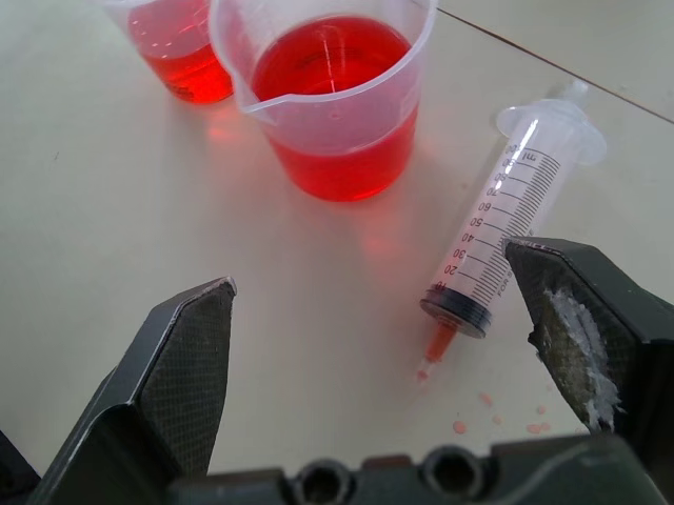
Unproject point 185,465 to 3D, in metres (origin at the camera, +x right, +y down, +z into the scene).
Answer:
(-0.023, 0.034, 0.065)

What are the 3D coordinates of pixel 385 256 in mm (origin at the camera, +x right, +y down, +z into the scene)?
(30, 2, 226)

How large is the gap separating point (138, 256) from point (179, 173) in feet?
0.186

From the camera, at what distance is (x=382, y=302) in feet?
0.715

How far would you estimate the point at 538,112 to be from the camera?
23.8 centimetres

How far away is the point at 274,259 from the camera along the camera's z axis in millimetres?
233

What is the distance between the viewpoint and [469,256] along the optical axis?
0.205m

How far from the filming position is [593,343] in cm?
6.6

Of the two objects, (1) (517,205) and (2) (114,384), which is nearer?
(2) (114,384)

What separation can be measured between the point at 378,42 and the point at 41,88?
239mm

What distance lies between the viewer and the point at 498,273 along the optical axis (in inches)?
7.88

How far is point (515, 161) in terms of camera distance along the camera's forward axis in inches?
8.77

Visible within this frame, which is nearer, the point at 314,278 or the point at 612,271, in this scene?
the point at 612,271

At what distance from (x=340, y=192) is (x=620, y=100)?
177 mm

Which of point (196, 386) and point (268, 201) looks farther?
point (268, 201)

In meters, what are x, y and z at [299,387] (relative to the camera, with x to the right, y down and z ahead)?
(-0.016, 0.068, 0.210)

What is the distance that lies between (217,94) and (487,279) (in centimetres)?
20.2

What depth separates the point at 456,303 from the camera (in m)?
0.193

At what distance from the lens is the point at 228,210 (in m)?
0.246

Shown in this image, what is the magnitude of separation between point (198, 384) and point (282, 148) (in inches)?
5.64

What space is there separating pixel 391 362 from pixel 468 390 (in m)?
0.039
